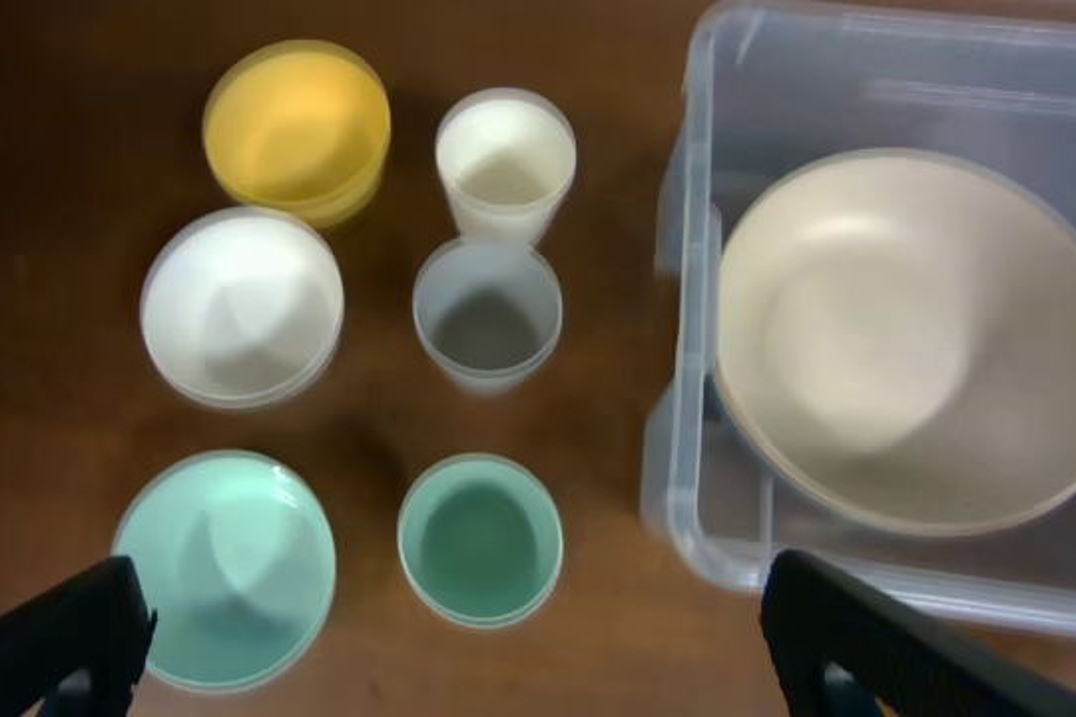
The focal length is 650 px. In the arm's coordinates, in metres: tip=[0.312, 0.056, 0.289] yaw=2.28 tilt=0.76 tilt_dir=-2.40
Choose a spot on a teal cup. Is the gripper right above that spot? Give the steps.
Teal cup: at (481, 526)
Spot straight below the gripper: (478, 568)
Offset right in the image ~ 0.002 m
Offset up in the image ~ 0.022 m
Image right, in the arm's axes = (cos(yaw), sin(yaw)) = (cos(2.28), sin(2.28)) = (-0.651, 0.759)
Image up, in the arm's axes = (-sin(yaw), cos(yaw)) = (-0.759, -0.651)
Move = offset right * image right + offset up * image up = 0.002 * (-0.651, 0.759) + 0.022 * (-0.759, -0.651) = (-0.018, -0.013) m
New position = tip + move = (0.312, 0.056) + (-0.018, -0.013) = (0.294, 0.043) m
Distance to move = sqrt((-0.018)**2 + (-0.013)**2) = 0.022 m
Lined up (within 0.02 m)? 0.022 >= 0.02, so no
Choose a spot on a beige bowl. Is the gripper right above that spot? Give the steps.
Beige bowl: at (909, 307)
Spot straight below the gripper: (478, 568)
Offset right in the image ~ 0.262 m
Offset up in the image ~ 0.152 m
Image right, in the arm's axes = (cos(yaw), sin(yaw)) = (cos(2.28), sin(2.28)) = (-0.651, 0.759)
Image up, in the arm's axes = (-sin(yaw), cos(yaw)) = (-0.759, -0.651)
Move = offset right * image right + offset up * image up = 0.262 * (-0.651, 0.759) + 0.152 * (-0.759, -0.651) = (-0.286, 0.100) m
New position = tip + move = (0.312, 0.056) + (-0.286, 0.100) = (0.026, 0.156) m
Distance to move = sqrt((-0.286)**2 + 0.100**2) = 0.303 m
Lined up (within 0.02 m)? 0.303 >= 0.02, so no
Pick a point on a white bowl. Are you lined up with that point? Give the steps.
White bowl: at (242, 295)
Spot straight below the gripper: (478, 568)
Offset right in the image ~ -0.155 m
Offset up in the image ~ 0.170 m
Image right, in the arm's axes = (cos(yaw), sin(yaw)) = (cos(2.28), sin(2.28)) = (-0.651, 0.759)
Image up, in the arm's axes = (-sin(yaw), cos(yaw)) = (-0.759, -0.651)
Move = offset right * image right + offset up * image up = -0.155 * (-0.651, 0.759) + 0.170 * (-0.759, -0.651) = (-0.028, -0.228) m
New position = tip + move = (0.312, 0.056) + (-0.028, -0.228) = (0.284, -0.172) m
Distance to move = sqrt((-0.028)**2 + (-0.228)**2) = 0.230 m
Lined up (within 0.02 m)? 0.230 >= 0.02, so no
